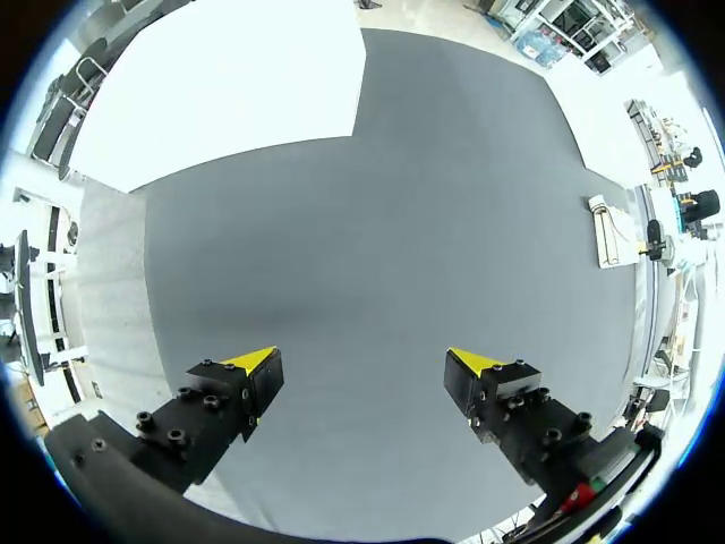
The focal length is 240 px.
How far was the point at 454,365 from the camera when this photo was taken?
95mm

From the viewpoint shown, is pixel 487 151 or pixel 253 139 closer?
pixel 253 139

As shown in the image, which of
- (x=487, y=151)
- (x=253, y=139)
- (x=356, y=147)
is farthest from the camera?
(x=487, y=151)

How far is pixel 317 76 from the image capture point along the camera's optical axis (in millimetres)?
159

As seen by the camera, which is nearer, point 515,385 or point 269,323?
point 515,385

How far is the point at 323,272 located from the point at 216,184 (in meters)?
0.186

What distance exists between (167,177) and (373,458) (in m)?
0.507

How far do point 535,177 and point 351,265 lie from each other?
35.9cm

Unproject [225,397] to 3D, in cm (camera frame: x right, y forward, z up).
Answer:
(-4.5, 6.2, -4.2)

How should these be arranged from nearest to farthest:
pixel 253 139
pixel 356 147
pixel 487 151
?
pixel 253 139, pixel 356 147, pixel 487 151

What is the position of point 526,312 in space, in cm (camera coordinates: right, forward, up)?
(25.3, 30.3, -6.5)

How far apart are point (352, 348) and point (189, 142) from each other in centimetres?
31.6

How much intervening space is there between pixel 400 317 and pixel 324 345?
95 millimetres

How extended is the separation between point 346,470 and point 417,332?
0.780 ft

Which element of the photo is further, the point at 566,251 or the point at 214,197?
the point at 566,251

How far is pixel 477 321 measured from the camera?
291 mm

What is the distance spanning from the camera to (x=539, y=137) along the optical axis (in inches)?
13.05

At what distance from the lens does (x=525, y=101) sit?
1.102ft

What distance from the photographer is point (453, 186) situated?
0.969ft

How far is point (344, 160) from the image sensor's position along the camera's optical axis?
0.278 meters

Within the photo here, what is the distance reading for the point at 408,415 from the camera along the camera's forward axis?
10.80 inches

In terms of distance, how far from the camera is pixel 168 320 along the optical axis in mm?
241

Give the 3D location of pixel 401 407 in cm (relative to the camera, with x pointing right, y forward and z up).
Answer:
(5.2, 27.4, -18.0)
